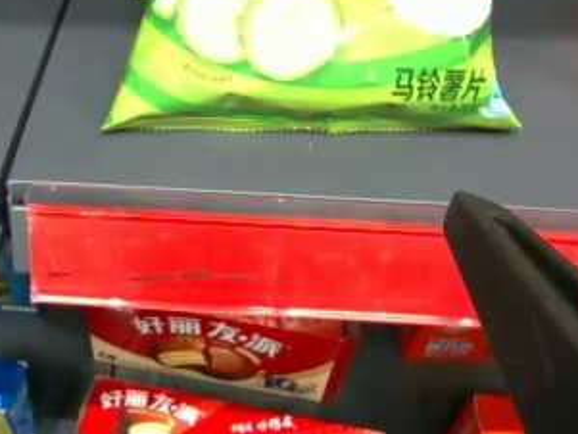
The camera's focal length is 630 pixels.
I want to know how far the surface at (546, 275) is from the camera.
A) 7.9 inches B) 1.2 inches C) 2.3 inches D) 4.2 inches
D) 4.2 inches

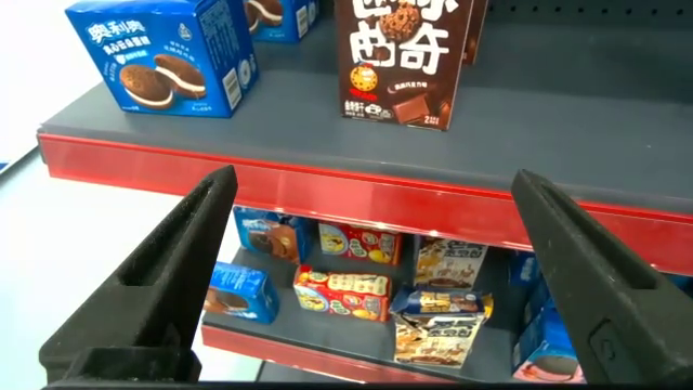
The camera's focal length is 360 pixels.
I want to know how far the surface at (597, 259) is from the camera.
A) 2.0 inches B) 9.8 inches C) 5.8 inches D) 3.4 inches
D) 3.4 inches

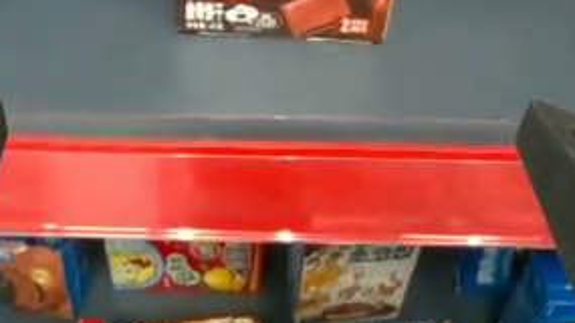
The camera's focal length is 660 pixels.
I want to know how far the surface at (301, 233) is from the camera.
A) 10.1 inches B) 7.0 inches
A) 10.1 inches

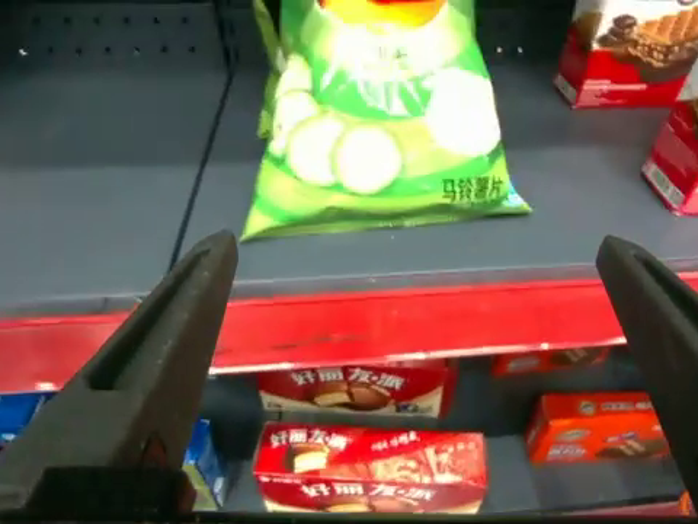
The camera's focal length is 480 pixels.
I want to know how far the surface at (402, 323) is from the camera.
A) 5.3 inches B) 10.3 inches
B) 10.3 inches

